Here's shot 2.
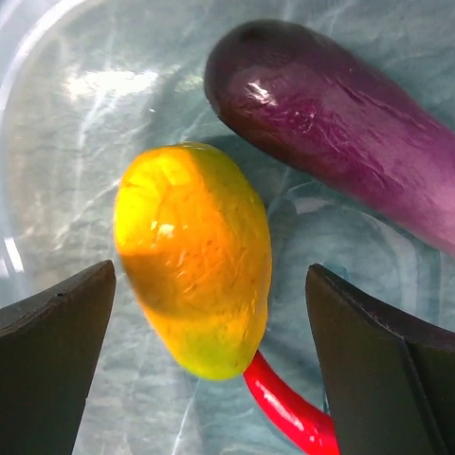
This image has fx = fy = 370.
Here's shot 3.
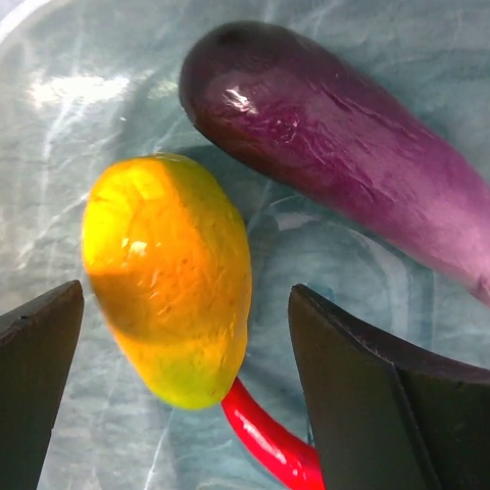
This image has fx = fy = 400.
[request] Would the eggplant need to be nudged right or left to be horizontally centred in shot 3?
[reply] Left
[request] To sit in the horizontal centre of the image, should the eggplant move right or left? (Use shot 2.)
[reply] Left
